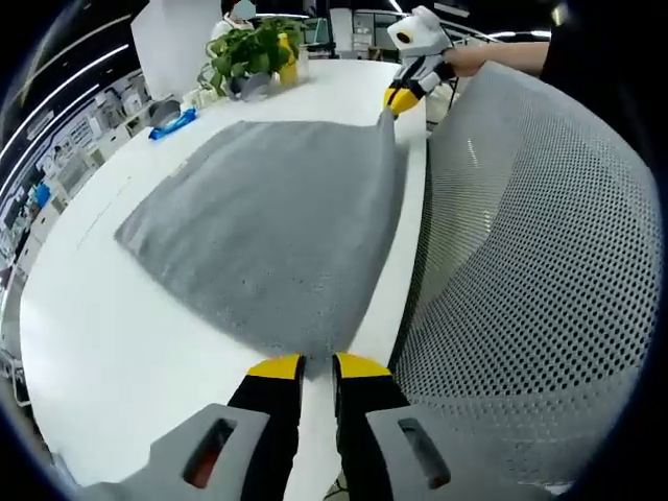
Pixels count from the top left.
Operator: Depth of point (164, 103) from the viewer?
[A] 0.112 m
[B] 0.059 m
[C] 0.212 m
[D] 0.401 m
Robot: D
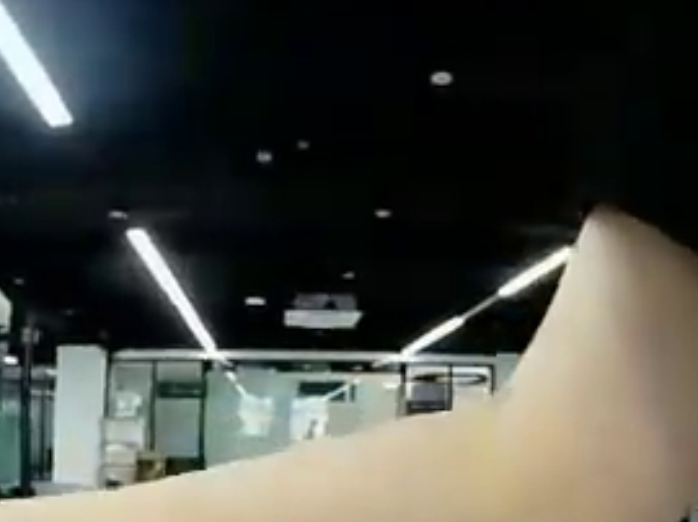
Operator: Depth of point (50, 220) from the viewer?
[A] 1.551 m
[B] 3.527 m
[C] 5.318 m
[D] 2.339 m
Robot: B
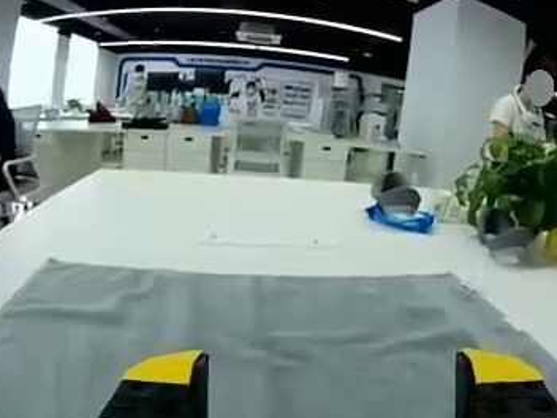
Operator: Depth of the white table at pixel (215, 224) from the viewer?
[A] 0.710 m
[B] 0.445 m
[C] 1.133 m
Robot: A
